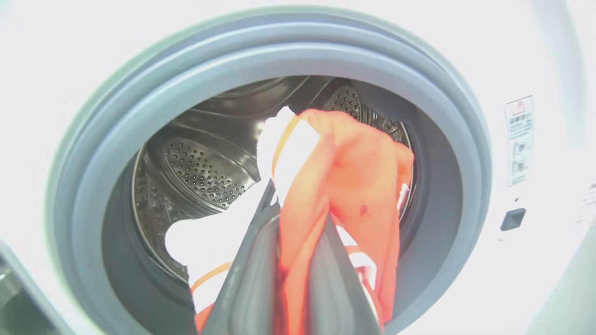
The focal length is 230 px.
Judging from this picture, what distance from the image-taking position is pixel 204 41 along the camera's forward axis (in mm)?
121

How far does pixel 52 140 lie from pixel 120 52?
70 millimetres

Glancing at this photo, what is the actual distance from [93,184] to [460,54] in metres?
0.245

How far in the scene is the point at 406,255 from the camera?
28.8 cm

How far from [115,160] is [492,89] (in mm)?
252

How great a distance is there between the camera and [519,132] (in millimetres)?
173

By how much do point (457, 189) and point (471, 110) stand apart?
0.278 ft

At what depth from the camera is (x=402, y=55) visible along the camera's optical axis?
0.135 m

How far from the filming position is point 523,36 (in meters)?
0.140

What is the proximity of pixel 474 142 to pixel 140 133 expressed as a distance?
0.745 ft

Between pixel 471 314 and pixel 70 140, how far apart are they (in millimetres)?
418

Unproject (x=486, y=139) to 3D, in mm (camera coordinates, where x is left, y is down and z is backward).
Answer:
(-145, -17, -170)

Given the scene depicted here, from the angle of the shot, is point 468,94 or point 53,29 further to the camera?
point 468,94

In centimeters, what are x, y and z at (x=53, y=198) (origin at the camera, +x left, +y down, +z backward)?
(15.6, 2.4, -14.2)

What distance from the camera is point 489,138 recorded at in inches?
6.76

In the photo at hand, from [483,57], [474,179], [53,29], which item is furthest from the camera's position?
[474,179]

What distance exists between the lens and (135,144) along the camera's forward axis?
0.453 ft

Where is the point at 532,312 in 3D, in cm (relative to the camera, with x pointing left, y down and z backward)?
(-28.8, 18.4, -25.9)

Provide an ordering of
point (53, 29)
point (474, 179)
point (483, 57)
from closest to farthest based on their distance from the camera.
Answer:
1. point (53, 29)
2. point (483, 57)
3. point (474, 179)

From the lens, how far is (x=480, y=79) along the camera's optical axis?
151 millimetres

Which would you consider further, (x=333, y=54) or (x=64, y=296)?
(x=64, y=296)

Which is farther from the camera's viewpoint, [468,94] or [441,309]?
[441,309]

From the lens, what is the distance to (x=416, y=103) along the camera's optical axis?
6.01 inches
